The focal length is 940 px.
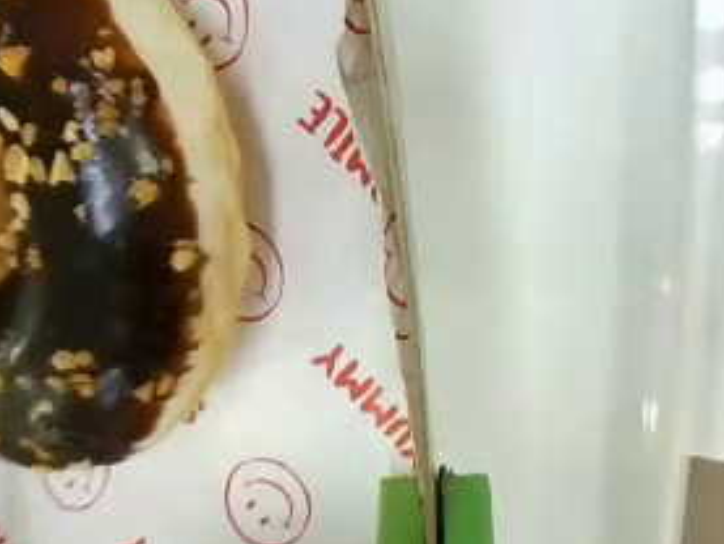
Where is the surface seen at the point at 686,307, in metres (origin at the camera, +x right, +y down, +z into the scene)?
(0.072, 0.008, 0.201)

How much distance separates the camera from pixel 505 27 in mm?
212

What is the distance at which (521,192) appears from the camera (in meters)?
0.22

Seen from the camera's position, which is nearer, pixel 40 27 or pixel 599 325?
pixel 40 27

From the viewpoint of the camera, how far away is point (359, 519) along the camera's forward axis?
0.631 ft

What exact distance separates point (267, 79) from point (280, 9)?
14mm

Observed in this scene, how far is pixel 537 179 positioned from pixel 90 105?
108mm

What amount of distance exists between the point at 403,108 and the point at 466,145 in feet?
0.06

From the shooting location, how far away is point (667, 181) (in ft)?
0.69

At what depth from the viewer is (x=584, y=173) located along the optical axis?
216 millimetres

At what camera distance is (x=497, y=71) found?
0.22 meters

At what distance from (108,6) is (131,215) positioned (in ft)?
0.12

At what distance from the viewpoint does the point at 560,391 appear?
230 millimetres

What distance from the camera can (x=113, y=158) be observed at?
0.520 ft

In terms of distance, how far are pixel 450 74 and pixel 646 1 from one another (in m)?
0.05

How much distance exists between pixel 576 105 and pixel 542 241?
0.03 metres

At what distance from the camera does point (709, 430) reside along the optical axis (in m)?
0.20

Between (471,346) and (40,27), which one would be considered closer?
(40,27)

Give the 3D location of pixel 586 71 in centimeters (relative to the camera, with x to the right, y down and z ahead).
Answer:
(5.2, -4.6, 21.0)

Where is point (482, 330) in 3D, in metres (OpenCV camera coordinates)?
(0.030, 0.015, 0.232)
